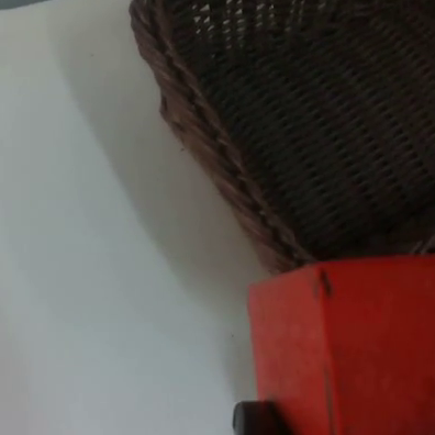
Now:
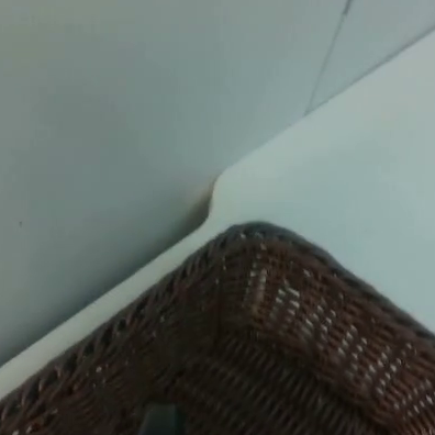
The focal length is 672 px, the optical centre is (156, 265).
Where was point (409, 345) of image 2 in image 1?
out of view
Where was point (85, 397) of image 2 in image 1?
out of view
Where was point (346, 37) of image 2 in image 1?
out of view
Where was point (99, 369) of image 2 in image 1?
out of view
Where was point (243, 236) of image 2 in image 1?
out of view
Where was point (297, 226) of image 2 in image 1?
out of view
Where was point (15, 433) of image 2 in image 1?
out of view
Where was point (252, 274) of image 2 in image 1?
out of view
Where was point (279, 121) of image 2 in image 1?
out of view
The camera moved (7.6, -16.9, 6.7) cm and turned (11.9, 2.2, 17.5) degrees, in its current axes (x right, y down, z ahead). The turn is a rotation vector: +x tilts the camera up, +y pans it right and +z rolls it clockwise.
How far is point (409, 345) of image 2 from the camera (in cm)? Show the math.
Same point in image 1: out of view, so can't triangulate
Depth by eye: about 37.0 cm
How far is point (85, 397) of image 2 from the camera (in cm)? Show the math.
Same point in image 1: out of view, so can't triangulate
Depth by eye: about 34.8 cm
